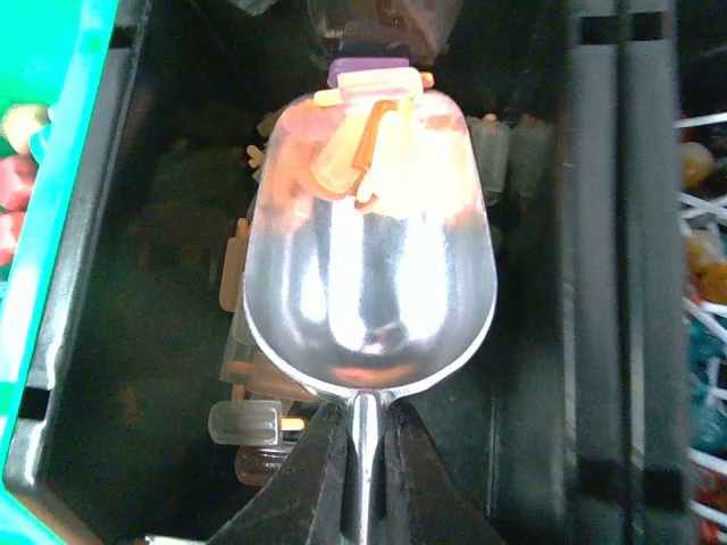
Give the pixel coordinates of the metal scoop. (x=369, y=284)
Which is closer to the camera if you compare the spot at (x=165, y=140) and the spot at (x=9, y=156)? The spot at (x=165, y=140).
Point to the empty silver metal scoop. I can't spot any empty silver metal scoop.
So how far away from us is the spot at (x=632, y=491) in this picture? Around 7.5 centimeters.
